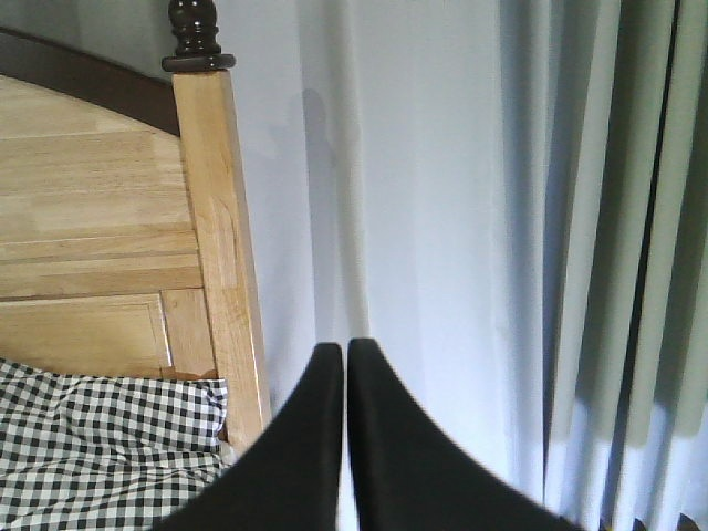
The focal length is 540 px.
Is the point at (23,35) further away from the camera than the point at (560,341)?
No.

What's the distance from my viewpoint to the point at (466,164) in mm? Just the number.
841

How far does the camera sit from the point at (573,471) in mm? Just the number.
1149

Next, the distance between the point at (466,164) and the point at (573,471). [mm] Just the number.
728

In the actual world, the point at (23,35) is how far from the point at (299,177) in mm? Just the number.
412

